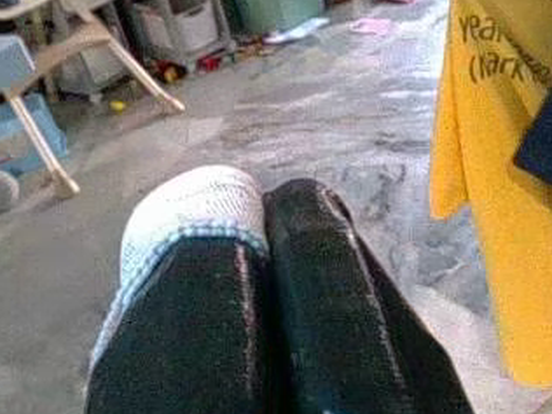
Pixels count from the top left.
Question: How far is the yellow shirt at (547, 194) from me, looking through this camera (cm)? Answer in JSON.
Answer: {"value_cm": 73.6}

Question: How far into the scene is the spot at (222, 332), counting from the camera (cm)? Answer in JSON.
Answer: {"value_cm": 6.4}

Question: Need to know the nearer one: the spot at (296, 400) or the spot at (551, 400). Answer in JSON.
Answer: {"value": "spot at (296, 400)"}

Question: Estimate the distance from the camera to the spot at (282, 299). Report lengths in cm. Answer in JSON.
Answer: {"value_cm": 7.1}

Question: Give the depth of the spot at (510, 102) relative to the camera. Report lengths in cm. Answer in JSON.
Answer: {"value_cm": 69.7}

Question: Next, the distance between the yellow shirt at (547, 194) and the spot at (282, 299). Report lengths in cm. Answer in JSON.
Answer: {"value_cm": 72.0}

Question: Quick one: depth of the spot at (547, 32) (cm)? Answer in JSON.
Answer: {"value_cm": 68.2}

